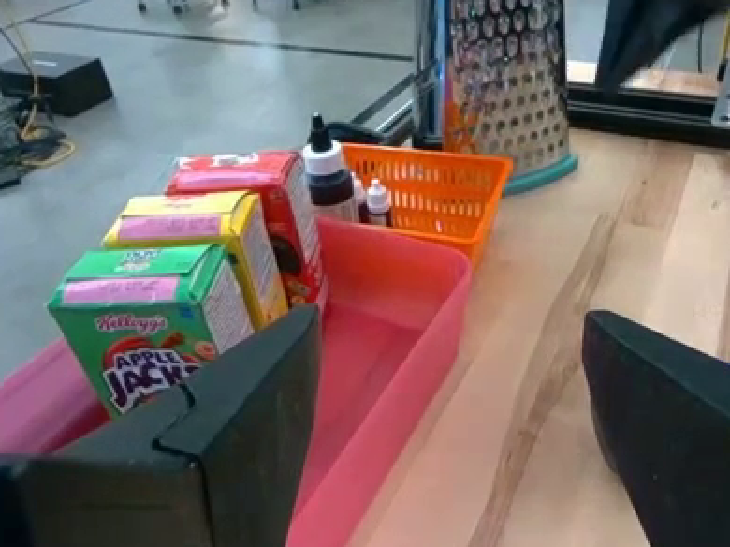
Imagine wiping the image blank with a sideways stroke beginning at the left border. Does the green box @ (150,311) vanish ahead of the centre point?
yes
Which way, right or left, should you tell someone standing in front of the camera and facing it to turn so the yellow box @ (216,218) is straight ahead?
right
